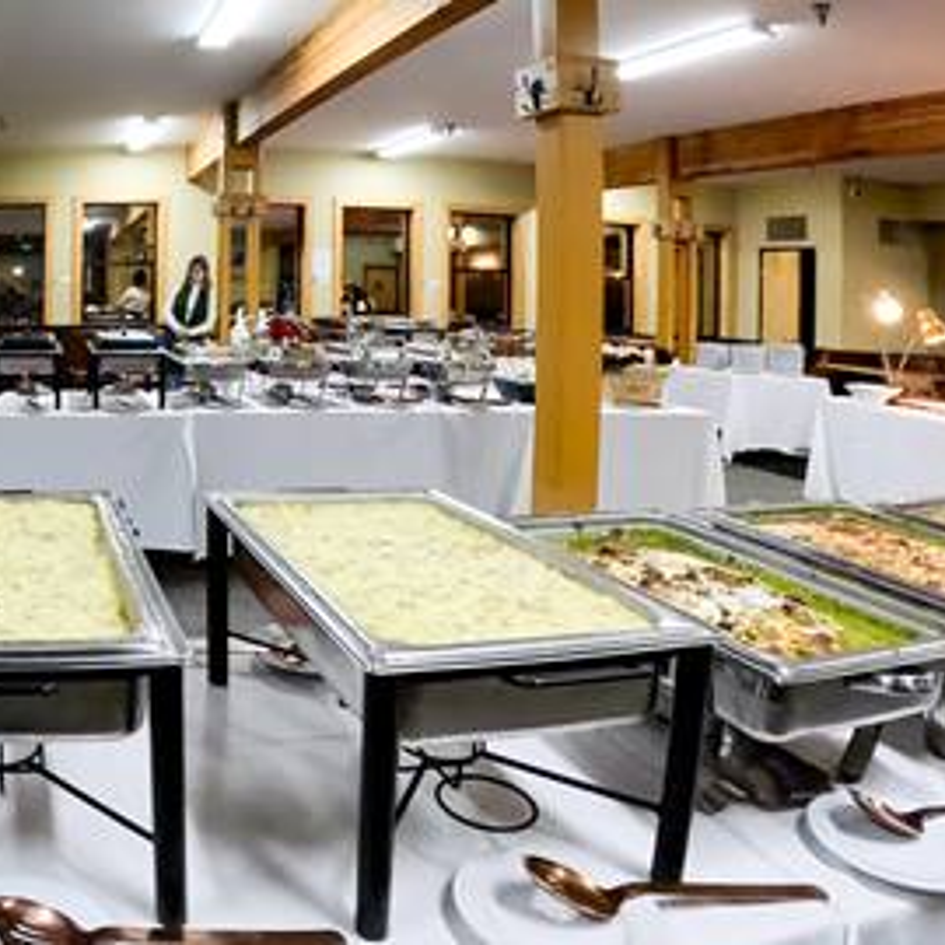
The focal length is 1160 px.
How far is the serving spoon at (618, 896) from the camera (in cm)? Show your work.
Edges: (522, 867), (827, 900)
Actual span across the line of sight ≈ 27.8 cm
Span in the image = √((827 − 522)² + (900 − 867)²) = 307 px
Depth = focal length × actual span ÷ span in the image = 1160 × 27.8 ÷ 307 = 105.0 cm
